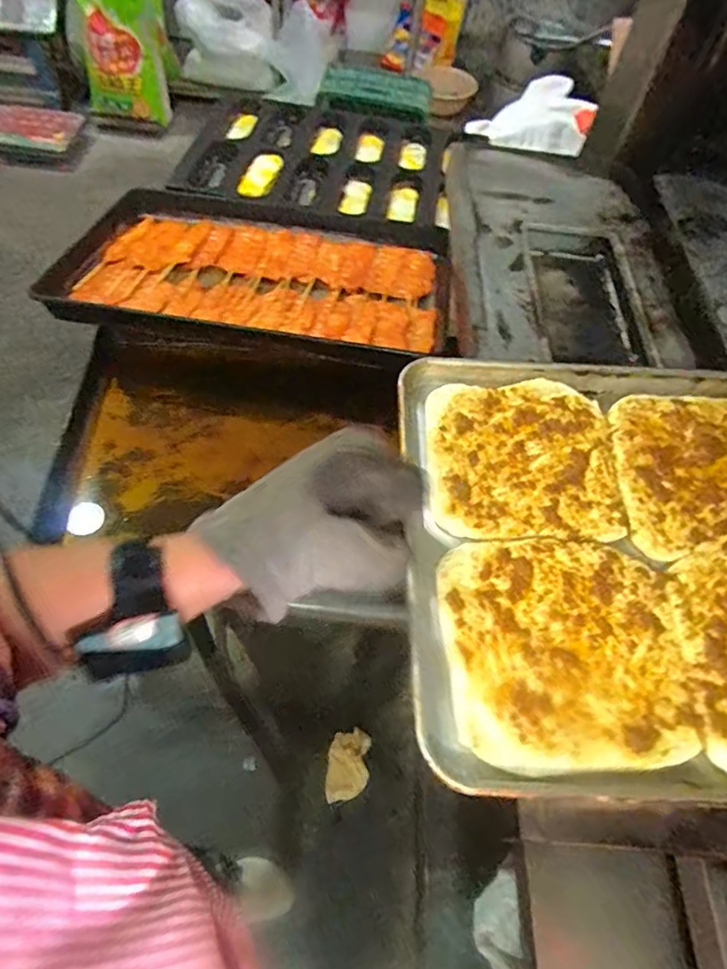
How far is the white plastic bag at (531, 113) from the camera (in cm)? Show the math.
Endpoints: (465, 123), (585, 139)
Physical span ~ 29.6 cm
Span in the image = sqrt((585 - 465)**2 + (139 - 123)**2) = 121 px
Focal length ~ 560 px
Distance from the camera = focal length * physical span / span in the image = 560 * 29.6 / 121 = 137.0 cm
